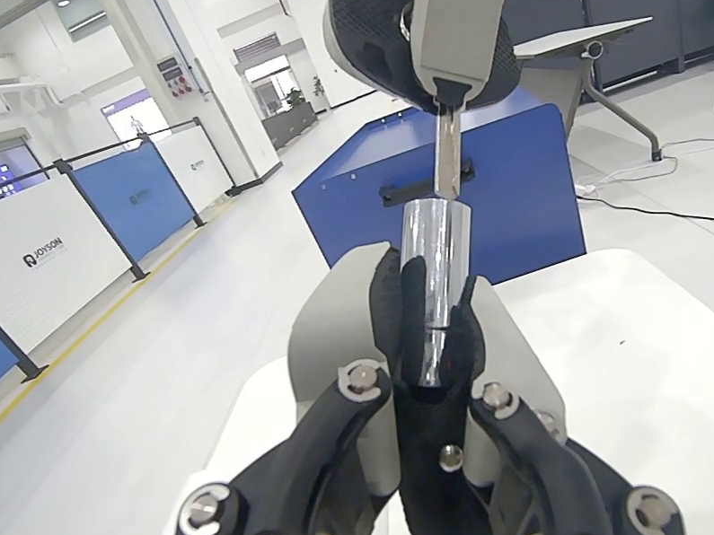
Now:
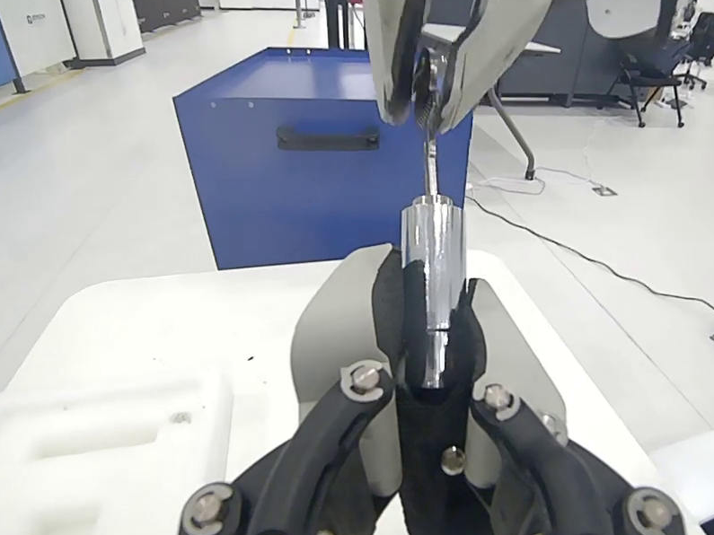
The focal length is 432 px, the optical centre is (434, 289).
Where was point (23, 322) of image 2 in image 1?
[232, 408]
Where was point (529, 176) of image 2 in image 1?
[656, 157]
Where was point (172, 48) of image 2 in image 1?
[302, 153]
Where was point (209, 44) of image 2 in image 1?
[328, 140]
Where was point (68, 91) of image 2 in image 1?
[233, 213]
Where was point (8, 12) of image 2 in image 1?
[176, 165]
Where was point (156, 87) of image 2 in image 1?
hidden
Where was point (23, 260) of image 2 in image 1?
[225, 357]
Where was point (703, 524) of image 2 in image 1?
out of view
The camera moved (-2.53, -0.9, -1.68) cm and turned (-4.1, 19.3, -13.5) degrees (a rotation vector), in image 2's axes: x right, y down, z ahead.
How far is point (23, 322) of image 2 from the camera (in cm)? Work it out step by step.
In image 1: (232, 408)
Lens distortion: too large to triangulate
Depth ~ 134.6 cm
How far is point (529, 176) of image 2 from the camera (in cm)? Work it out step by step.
In image 1: (656, 157)
Lens distortion: small
Corrected for the turn = (656, 157) rotated by (4.1, -19.3, 13.5) degrees = (522, 174)
Parallax in x = 522 - 529 = -7 px, too small to triangulate
Depth ~ 270.0 cm
